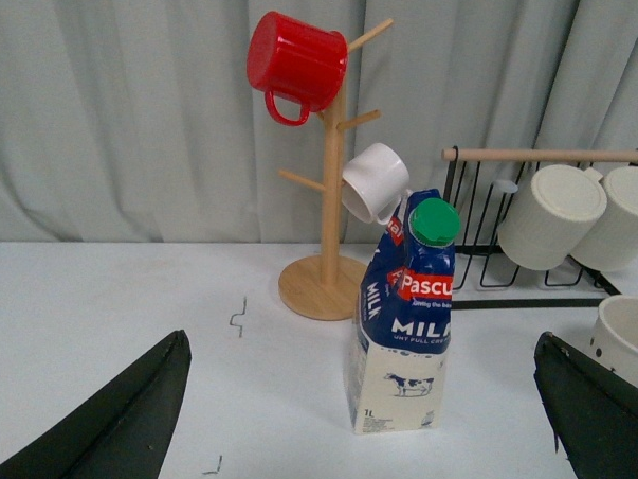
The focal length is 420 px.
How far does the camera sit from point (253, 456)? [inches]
About 13.6 in from the camera.
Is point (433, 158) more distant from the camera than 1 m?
No
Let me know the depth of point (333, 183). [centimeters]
It's roughly 45.4 cm from the lens.
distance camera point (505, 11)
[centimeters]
Roughly 45.8 cm from the viewpoint.
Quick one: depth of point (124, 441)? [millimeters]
Approximately 72 mm.
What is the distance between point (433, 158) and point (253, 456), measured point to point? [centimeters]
Roughly 40.2 cm in a straight line.
